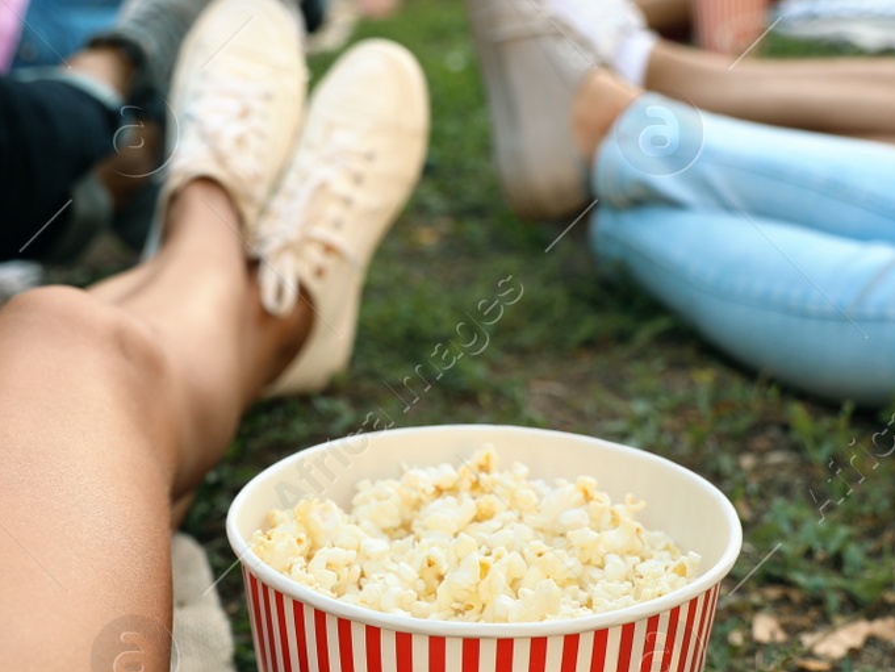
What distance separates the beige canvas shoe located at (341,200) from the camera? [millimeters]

approx. 1104 millimetres

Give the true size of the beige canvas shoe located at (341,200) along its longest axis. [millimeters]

approx. 226 millimetres

